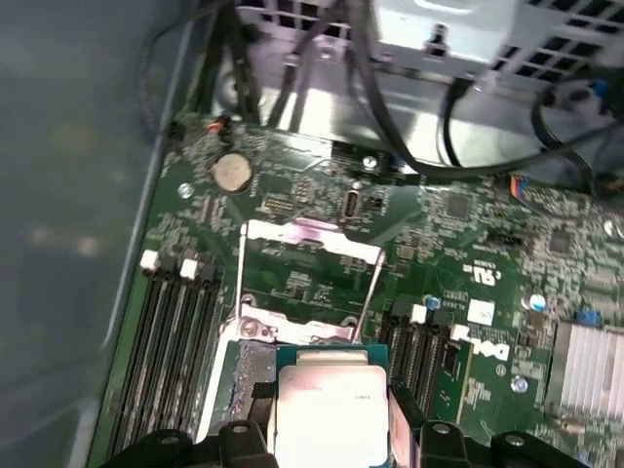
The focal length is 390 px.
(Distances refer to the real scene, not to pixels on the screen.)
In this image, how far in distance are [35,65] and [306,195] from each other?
0.419 feet

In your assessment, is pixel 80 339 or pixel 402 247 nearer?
pixel 80 339

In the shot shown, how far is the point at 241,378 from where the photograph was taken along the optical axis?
198 mm

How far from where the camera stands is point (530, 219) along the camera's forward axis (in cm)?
20.9

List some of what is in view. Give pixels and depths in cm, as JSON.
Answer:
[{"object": "cover", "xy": [310, 255], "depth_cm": 20.7}]

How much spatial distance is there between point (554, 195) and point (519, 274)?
4.8 centimetres

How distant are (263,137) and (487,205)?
5.03 inches

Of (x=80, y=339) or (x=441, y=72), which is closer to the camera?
(x=441, y=72)

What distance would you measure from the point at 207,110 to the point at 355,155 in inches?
3.70

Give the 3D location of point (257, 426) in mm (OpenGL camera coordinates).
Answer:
(-14, -52, -106)

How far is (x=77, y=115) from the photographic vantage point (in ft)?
0.461

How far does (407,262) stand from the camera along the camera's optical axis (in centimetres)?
20.7

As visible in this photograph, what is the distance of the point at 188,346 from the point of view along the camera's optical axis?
202 millimetres

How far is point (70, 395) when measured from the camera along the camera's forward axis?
17.5 centimetres

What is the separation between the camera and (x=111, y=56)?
0.153 metres

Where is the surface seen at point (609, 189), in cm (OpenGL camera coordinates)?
(16.0, 2.6, -20.4)

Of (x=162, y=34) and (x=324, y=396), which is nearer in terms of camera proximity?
(x=324, y=396)

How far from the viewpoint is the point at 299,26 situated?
0.725ft
